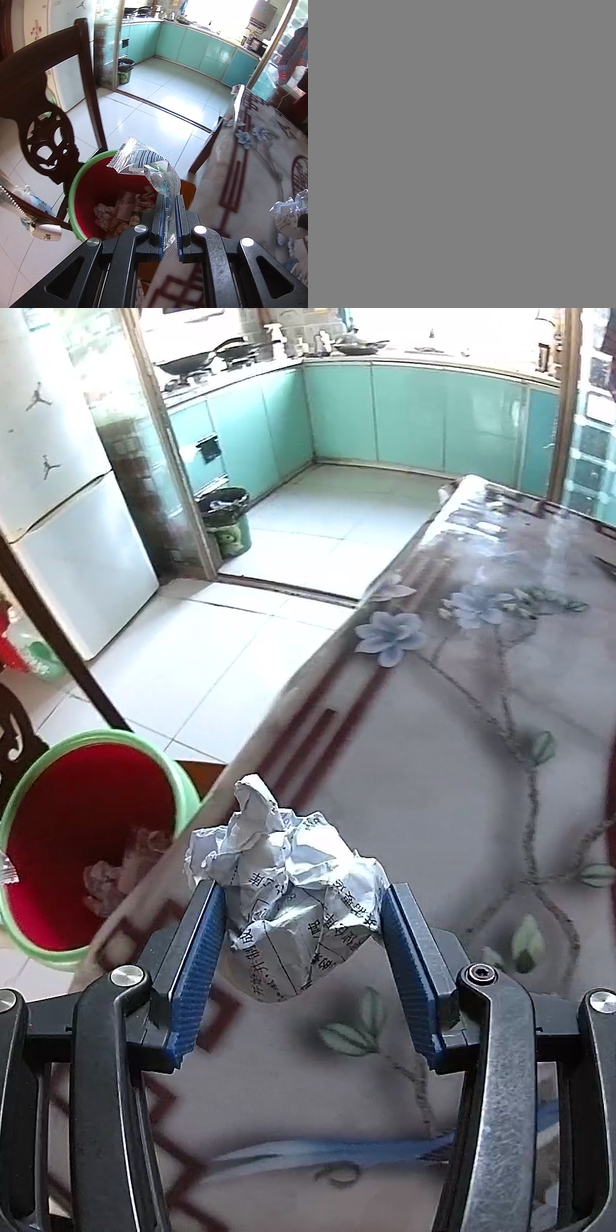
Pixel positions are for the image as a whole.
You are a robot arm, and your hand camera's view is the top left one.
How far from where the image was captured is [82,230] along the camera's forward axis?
263 mm

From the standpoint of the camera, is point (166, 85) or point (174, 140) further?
point (166, 85)

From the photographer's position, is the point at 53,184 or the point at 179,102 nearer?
the point at 53,184

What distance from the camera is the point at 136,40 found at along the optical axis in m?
1.691

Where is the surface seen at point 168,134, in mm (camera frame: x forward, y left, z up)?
(1344, -124, 171)

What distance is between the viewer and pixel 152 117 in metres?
1.446

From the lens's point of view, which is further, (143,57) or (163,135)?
(143,57)

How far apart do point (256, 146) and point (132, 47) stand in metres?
2.096

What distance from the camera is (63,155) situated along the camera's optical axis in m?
0.383

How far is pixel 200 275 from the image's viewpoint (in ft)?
0.550

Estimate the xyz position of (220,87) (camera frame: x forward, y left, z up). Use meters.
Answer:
(2.123, -1.037, 1.081)

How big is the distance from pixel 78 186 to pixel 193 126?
1.316m

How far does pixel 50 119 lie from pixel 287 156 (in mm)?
688

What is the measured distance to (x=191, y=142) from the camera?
133.2 centimetres

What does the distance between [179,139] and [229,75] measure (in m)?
1.631

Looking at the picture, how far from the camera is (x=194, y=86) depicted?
1.948 m

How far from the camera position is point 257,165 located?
1.010 feet

